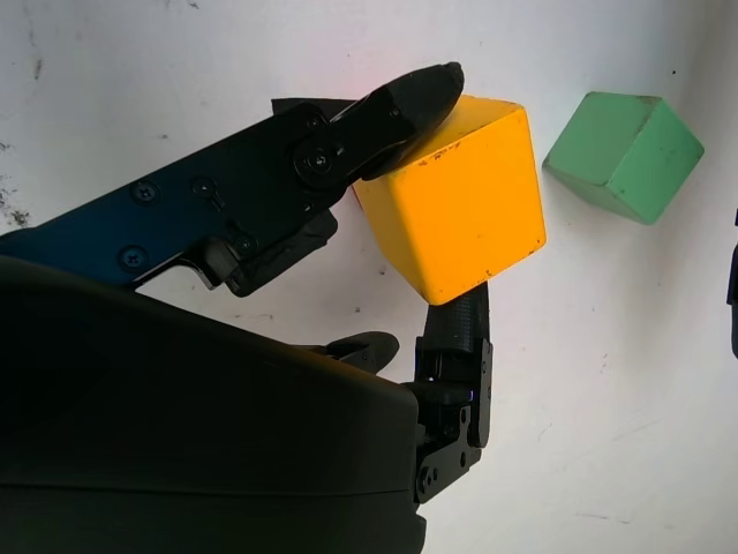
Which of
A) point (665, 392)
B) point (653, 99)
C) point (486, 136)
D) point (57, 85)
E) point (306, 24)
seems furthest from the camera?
point (665, 392)

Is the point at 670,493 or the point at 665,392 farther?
the point at 670,493

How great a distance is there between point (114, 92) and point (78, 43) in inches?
0.72

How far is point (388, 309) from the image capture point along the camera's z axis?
0.852ft

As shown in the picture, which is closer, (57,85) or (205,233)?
(205,233)

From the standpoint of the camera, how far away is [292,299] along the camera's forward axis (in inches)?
9.26

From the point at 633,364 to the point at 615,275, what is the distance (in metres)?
0.098

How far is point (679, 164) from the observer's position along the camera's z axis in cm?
22.5

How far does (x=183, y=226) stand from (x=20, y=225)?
0.489ft

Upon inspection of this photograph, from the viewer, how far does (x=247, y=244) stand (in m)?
0.084

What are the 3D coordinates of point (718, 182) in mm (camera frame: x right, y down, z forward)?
(237, -66, 313)

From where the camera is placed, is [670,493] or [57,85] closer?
[57,85]

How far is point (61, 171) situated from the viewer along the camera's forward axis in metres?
0.175

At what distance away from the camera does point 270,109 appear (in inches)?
7.60

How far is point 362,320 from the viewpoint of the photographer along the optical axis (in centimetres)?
25.7

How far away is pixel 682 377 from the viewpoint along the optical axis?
39.9cm

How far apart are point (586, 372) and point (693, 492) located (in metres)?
0.301

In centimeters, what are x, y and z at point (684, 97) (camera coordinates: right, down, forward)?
(18.5, -10.9, 27.2)

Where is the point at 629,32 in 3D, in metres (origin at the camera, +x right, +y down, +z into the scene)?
(0.134, -0.131, 0.240)

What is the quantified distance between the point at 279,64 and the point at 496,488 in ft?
1.148

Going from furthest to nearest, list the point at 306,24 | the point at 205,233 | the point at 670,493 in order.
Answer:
1. the point at 670,493
2. the point at 306,24
3. the point at 205,233

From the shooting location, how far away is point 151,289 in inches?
8.12

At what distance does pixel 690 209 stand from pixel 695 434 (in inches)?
10.46
